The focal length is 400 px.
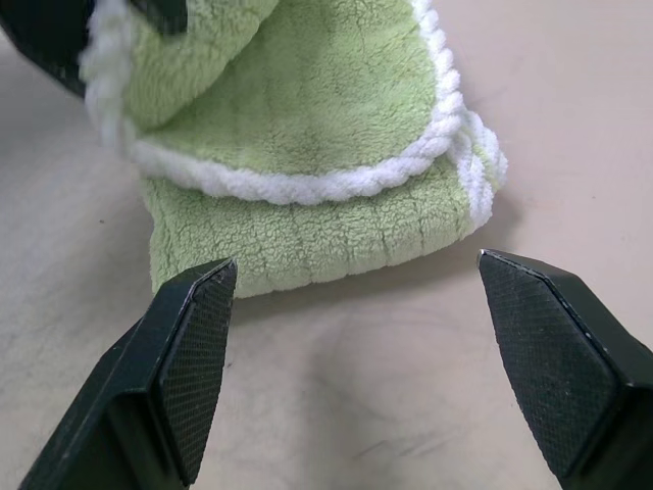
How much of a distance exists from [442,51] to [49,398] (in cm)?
17.8

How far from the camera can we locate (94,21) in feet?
0.312

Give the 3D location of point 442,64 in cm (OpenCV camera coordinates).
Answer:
(4.2, -6.3, 13.9)

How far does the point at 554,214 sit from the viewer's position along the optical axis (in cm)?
15.8

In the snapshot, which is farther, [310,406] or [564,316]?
[310,406]

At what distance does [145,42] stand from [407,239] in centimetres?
9.0

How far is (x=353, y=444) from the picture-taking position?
121 mm

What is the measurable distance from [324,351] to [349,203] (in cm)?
5.0

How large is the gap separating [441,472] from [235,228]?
95 mm

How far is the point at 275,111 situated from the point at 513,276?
0.299 feet

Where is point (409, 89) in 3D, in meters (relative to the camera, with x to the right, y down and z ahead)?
(0.030, -0.053, 0.136)

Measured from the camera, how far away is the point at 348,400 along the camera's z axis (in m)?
0.127

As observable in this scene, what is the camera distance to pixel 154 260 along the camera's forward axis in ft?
0.406

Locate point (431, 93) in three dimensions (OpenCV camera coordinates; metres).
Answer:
(0.037, -0.050, 0.133)

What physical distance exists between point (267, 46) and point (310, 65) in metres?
0.019

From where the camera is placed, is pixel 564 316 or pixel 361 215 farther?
pixel 361 215

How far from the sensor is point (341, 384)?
13.0cm

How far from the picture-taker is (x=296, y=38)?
0.151 m

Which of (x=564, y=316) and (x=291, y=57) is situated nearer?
(x=564, y=316)

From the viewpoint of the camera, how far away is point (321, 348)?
0.135 m

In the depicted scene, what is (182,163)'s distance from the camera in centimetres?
11.8
